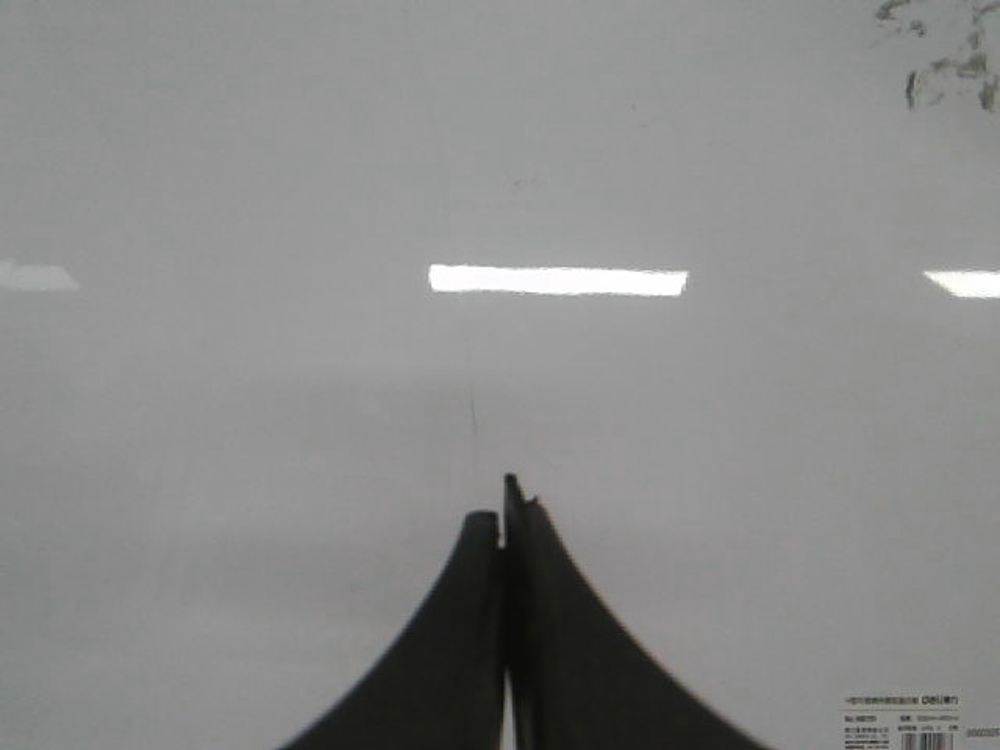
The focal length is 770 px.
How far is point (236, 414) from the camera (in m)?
0.311
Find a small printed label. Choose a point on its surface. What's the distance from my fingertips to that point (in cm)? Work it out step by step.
Where the fingertips would meet: at (514, 568), depth ≈ 11.7 cm
Small printed label: at (922, 724), depth ≈ 29.0 cm
Ahead = object depth - fingertip depth = 29.0 - 11.7 = 17.3 cm
Right of the fingertips ≈ 15.7 cm
Down from the fingertips ≈ 10.5 cm
Straight-line distance = √(ahead² + right² + down²) = √(17.3² + 15.7² + 10.5²) = 25.6 cm
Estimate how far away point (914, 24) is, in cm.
31.5
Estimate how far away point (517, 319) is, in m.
0.305
